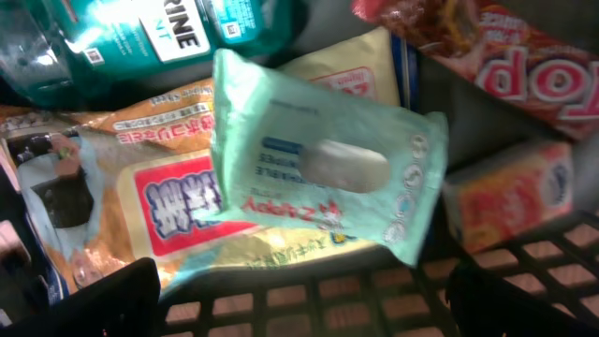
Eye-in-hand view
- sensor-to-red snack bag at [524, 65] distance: 6 inches.
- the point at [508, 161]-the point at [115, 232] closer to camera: The point at [115, 232].
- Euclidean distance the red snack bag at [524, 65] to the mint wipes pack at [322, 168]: 5 inches.
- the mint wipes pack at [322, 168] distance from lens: 6 inches.
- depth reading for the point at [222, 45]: 5 inches.
